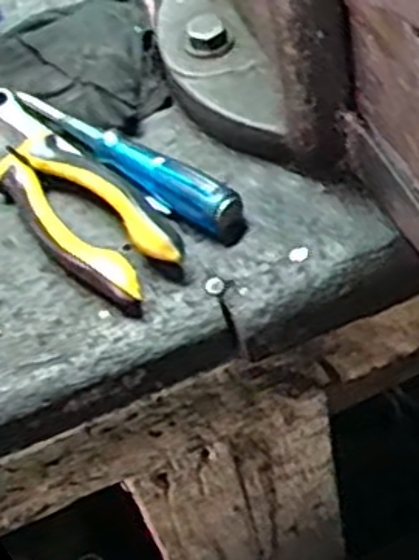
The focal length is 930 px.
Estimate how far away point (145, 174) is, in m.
0.544
